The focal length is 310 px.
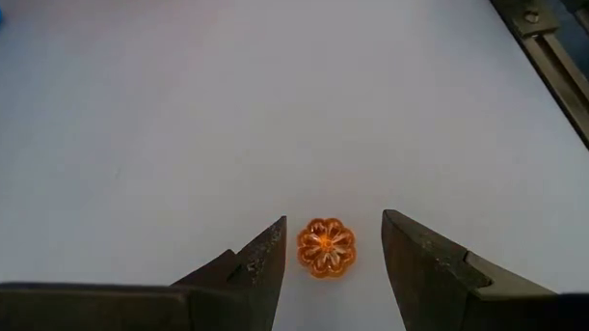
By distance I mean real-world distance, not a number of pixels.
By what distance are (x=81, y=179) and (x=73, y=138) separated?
2.2cm

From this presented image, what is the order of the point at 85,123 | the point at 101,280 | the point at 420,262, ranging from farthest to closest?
the point at 85,123
the point at 101,280
the point at 420,262

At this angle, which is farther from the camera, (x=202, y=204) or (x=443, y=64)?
(x=443, y=64)

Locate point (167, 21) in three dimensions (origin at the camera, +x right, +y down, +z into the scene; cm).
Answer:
(-6.9, -7.8, 17.1)

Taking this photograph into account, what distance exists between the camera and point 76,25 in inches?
6.63

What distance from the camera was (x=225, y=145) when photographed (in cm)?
14.4

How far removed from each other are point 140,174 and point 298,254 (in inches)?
3.08

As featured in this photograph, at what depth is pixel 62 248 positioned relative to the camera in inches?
4.95

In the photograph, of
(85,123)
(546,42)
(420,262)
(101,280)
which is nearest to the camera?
(420,262)

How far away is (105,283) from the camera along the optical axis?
0.398 feet

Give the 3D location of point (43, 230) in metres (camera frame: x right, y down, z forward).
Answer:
(-0.103, 0.027, 0.128)

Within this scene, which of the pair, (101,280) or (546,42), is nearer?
(101,280)

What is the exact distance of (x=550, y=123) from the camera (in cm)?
15.3

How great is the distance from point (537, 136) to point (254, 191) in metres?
0.139

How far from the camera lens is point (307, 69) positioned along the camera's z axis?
0.528 ft

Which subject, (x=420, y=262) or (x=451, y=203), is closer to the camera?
(x=420, y=262)

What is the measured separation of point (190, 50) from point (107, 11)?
55 millimetres

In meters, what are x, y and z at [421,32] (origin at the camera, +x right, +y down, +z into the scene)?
(0.071, -0.074, 0.172)

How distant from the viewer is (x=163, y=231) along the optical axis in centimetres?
12.9

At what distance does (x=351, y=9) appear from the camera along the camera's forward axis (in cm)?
17.7

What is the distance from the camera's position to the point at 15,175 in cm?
13.7

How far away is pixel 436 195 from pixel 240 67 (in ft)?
0.371

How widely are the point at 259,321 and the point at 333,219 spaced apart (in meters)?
0.060
